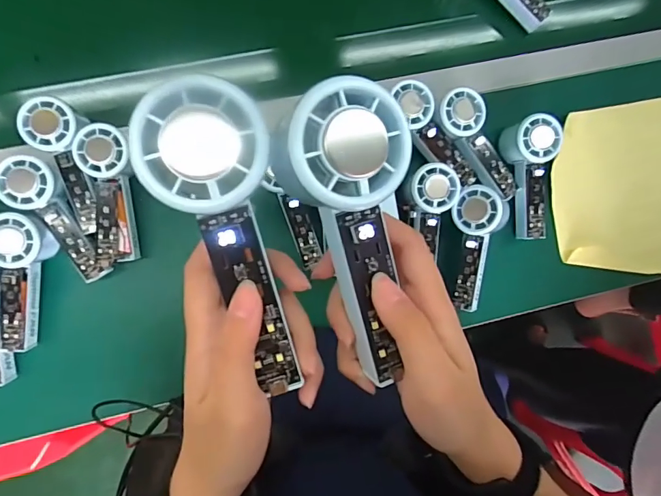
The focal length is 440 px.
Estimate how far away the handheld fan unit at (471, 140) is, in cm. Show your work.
Endpoints: (460, 87), (505, 200)
Real span ≈ 15.1 cm
Apparent span = √((505 − 460)² + (200 − 87)²) = 122 px
Distance from the camera = focal length × real span / apparent span = 440 × 15.1 / 122 = 54.5 cm
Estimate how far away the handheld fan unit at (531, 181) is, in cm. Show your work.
Endpoints: (539, 112), (517, 239)
Real span ≈ 16.3 cm
Apparent span = √((539 − 517)² + (239 − 112)²) = 129 px
Distance from the camera = focal length × real span / apparent span = 440 × 16.3 / 129 = 55.6 cm
